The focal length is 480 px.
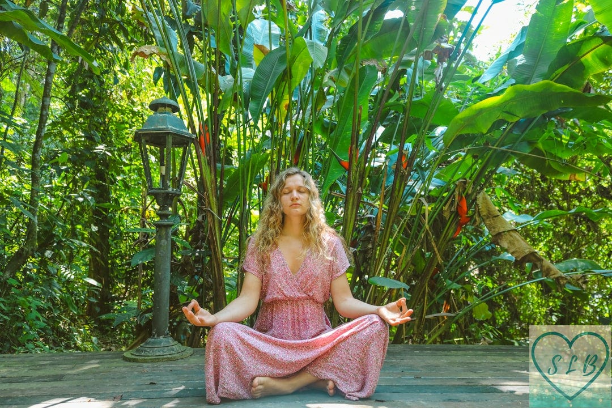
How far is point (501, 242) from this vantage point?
8.73ft

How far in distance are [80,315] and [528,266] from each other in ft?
12.8

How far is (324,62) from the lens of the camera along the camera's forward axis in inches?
92.6

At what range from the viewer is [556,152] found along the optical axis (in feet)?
9.05

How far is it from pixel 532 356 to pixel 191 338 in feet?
6.19

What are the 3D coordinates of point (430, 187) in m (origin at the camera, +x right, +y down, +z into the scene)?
(0.78, -0.11, 3.01)

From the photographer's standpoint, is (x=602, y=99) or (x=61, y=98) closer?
(x=602, y=99)

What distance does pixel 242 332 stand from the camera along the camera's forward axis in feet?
5.58

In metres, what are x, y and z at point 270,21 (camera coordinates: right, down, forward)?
(-0.17, -0.88, 2.32)

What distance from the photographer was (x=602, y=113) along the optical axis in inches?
91.8

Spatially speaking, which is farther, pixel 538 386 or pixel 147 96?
pixel 147 96

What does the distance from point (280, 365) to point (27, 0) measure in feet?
9.74

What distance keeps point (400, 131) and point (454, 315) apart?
1116 mm

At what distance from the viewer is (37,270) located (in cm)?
344

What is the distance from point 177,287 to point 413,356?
138cm

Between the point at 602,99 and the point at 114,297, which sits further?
the point at 114,297

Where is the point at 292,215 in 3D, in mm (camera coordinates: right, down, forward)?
(-54, 47, 1950)

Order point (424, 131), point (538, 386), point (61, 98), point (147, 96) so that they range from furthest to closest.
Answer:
point (147, 96) > point (61, 98) > point (424, 131) > point (538, 386)

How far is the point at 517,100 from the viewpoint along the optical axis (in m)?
2.10

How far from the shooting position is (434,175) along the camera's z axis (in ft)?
10.1

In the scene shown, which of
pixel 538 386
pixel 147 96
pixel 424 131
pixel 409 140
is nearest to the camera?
pixel 538 386

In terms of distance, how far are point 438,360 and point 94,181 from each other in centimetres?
283

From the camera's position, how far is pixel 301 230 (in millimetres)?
1979
